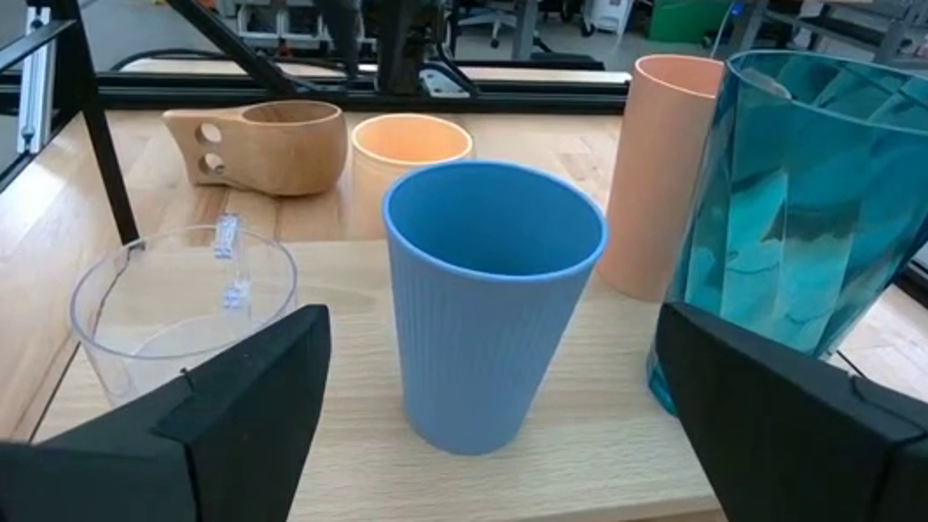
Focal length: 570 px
(1) I'd like the real length of the blue cup at (495, 229), please. In m, please. Number only.
Solution: 0.118
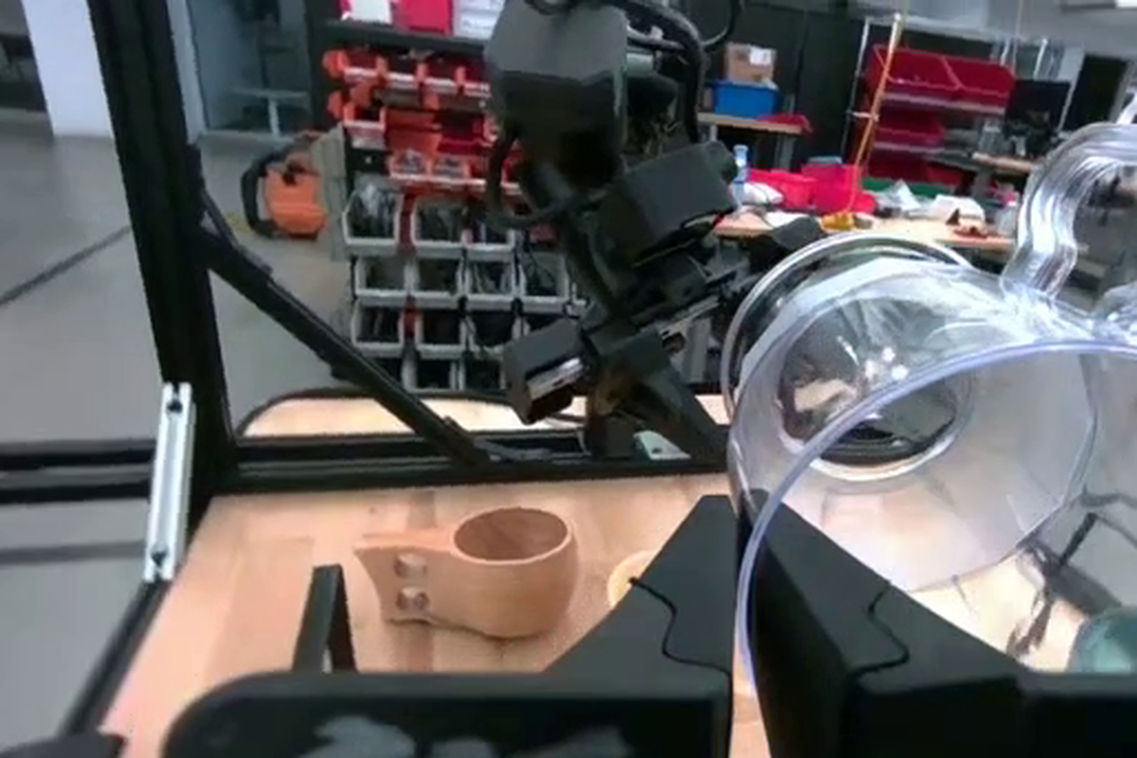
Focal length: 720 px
(2) I'd like the real length of the tan mug at (482, 577), please. In m, please. Number only.
Solution: 0.141
